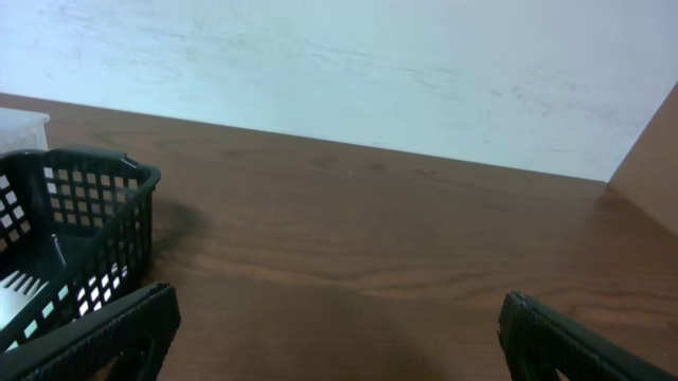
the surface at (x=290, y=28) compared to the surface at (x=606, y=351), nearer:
the surface at (x=606, y=351)
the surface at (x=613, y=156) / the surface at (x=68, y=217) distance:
83.5 centimeters
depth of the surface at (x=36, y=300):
17.5 centimeters
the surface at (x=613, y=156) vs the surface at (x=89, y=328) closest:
the surface at (x=89, y=328)
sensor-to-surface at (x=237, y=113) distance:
59.1 centimeters
